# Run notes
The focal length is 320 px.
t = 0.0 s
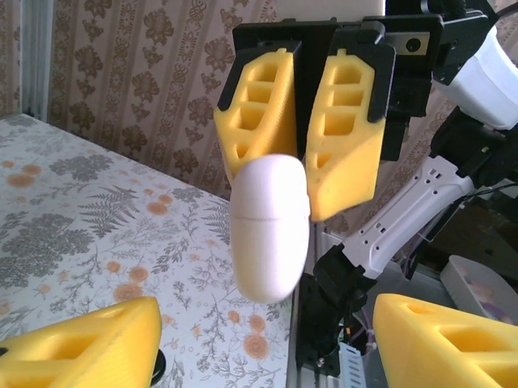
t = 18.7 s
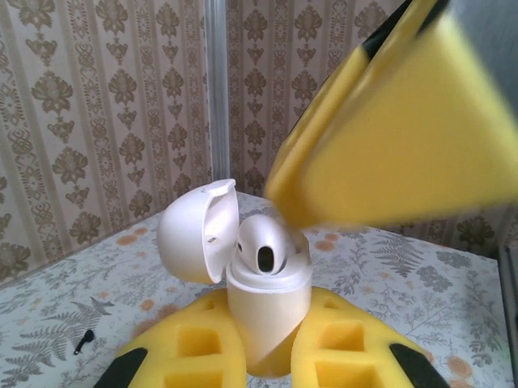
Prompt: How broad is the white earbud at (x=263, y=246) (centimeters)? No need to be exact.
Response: 1 cm

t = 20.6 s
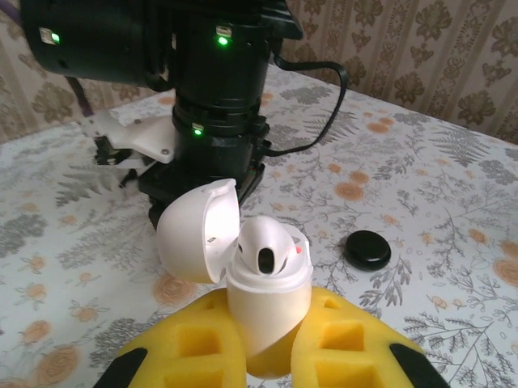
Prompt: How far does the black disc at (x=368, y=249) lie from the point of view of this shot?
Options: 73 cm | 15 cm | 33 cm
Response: 33 cm

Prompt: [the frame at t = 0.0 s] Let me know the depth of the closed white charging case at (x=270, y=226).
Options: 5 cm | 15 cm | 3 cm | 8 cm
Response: 8 cm

